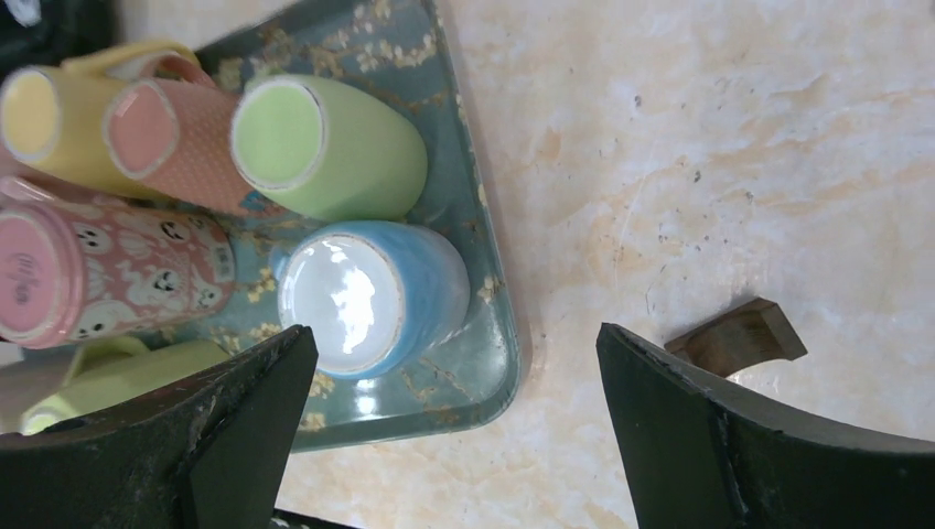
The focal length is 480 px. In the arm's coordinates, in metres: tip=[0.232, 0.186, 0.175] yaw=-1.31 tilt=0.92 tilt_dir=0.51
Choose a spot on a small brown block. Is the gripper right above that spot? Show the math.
Small brown block: at (737, 336)
Spot straight below the gripper: (538, 303)
Offset right in the picture: about 0.111 m
Offset up in the picture: about -0.015 m
Picture right, in the arm's axes = (cos(yaw), sin(yaw)) = (cos(-1.31), sin(-1.31)) = (0.258, -0.966)
Picture up, in the arm's axes = (-sin(yaw), cos(yaw)) = (0.966, 0.258)
Move = offset right * picture right + offset up * picture up = 0.111 * (0.258, -0.966) + (-0.015) * (0.966, 0.258) = (0.014, -0.111) m
New position = tip + move = (0.232, 0.186) + (0.014, -0.111) = (0.246, 0.075) m
Distance to move = sqrt(0.014^2 + (-0.111)^2) = 0.112 m
Lined up (within 0.02 m)? 0.112 >= 0.02, so no
